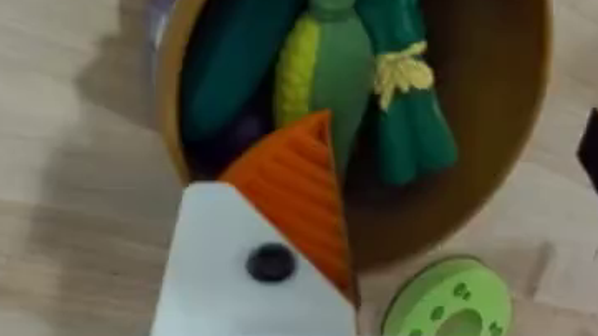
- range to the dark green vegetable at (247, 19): 18.8cm
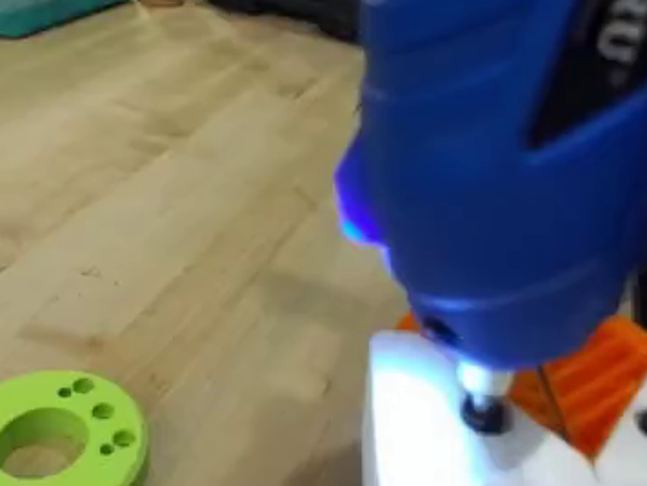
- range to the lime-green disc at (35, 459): 30.9cm
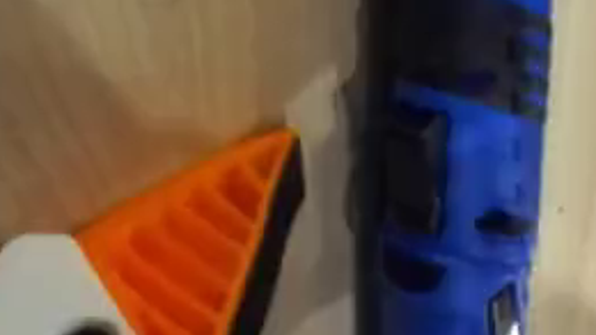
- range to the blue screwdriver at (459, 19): 17.8cm
